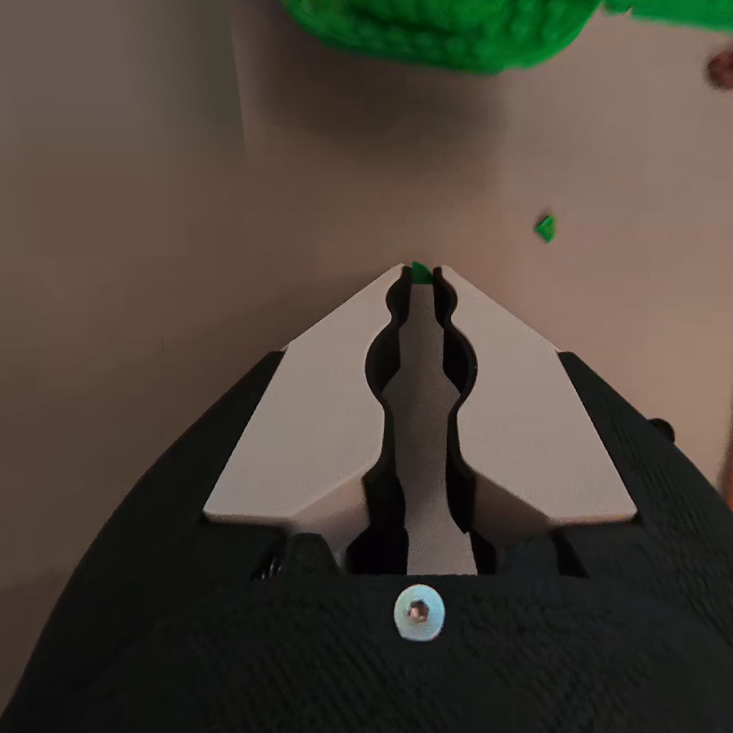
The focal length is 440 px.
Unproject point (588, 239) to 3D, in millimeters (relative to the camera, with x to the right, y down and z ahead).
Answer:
(89, -51, 158)

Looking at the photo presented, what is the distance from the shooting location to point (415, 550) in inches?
6.52

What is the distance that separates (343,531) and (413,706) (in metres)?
0.03

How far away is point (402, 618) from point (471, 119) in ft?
0.56

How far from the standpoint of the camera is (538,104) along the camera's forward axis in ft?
0.52

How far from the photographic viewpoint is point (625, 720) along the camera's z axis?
0.145ft

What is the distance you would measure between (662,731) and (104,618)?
0.06 meters

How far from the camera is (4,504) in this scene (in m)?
0.17

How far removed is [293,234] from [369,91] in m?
0.07

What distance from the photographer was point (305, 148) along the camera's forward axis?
6.52 inches

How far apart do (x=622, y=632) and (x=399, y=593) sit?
2.5 centimetres

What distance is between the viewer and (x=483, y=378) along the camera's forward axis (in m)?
0.09

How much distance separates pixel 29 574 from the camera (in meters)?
0.17

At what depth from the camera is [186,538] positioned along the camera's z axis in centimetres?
6.9

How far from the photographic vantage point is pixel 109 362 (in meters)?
0.17

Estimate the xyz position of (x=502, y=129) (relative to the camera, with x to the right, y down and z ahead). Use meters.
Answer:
(0.056, -0.096, 0.159)

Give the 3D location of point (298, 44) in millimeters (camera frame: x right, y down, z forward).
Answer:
(-26, -130, 165)
